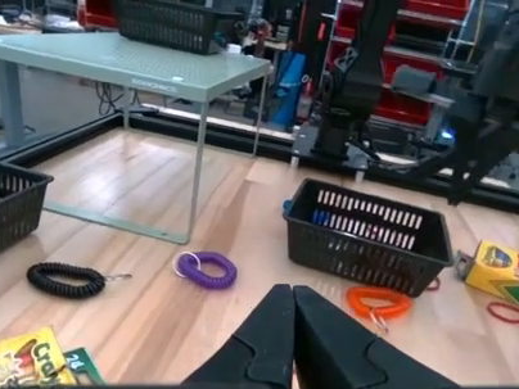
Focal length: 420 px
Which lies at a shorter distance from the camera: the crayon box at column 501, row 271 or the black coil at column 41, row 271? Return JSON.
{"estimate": "black coil"}

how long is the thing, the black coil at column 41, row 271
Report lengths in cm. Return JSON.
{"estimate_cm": 5.9}

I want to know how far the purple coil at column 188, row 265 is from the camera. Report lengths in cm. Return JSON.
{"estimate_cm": 37.7}

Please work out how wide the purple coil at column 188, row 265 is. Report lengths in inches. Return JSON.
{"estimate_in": 2.1}

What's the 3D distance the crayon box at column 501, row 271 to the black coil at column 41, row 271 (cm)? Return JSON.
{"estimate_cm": 43.4}

